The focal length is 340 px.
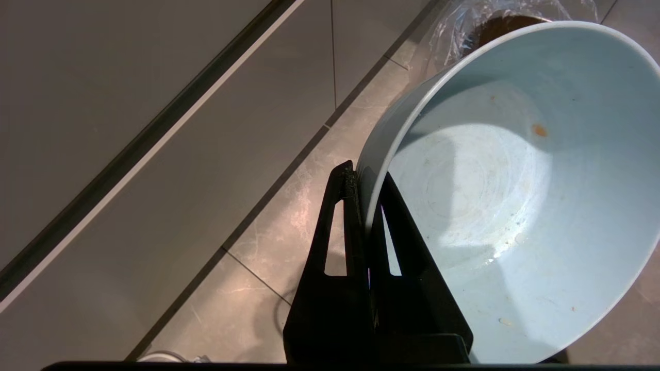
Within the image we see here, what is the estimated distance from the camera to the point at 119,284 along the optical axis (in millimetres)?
409

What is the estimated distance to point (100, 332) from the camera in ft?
1.417

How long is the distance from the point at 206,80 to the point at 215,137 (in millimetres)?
75

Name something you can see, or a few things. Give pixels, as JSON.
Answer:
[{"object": "pale-blue dish", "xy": [495, 196]}]

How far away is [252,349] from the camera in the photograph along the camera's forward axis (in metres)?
0.662

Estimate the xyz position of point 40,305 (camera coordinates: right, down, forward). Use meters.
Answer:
(-0.271, 0.108, 0.316)

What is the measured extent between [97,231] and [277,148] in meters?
0.300

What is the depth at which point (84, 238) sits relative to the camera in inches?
12.34

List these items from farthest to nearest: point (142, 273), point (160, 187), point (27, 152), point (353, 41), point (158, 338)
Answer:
point (158, 338) → point (353, 41) → point (142, 273) → point (160, 187) → point (27, 152)

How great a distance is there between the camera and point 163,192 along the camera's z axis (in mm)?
375

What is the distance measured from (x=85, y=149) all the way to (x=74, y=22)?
96mm

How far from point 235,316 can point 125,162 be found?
1.512 ft

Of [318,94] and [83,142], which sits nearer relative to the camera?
[83,142]

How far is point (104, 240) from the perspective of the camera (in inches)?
13.36

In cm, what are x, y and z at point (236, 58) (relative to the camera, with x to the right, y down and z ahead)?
(-9.7, -14.0, 35.3)

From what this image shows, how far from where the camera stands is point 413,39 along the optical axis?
842 mm

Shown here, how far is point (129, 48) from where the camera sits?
9.45 inches

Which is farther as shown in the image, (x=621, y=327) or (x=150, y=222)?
(x=621, y=327)
